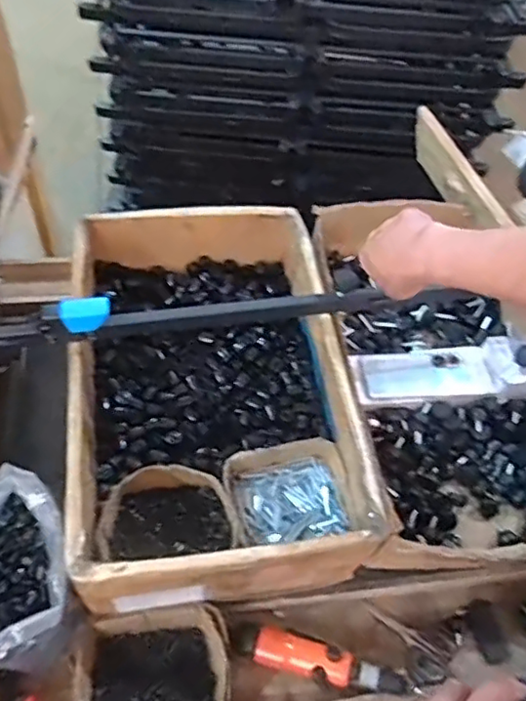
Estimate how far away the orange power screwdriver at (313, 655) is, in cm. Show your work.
Opposite edges: (238, 638), (409, 686)
Actual span across the view ≈ 22.0 cm
Apparent span = √((409 - 238)² + (686 - 638)²) = 178 px
Focal length ≈ 600 px
Distance = focal length × actual span / apparent span = 600 × 22.0 / 178 = 74.2 cm
